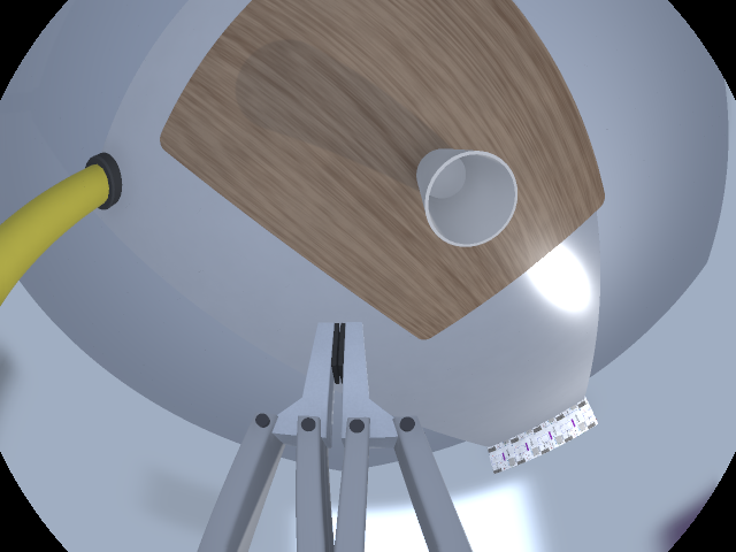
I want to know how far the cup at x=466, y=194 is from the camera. 26.9 cm
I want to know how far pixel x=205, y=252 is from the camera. 31.7 cm
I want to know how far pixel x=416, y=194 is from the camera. 28.8 cm
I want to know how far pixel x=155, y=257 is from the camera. 31.3 cm
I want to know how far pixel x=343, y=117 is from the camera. 23.1 cm
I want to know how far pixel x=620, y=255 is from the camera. 131.6 cm
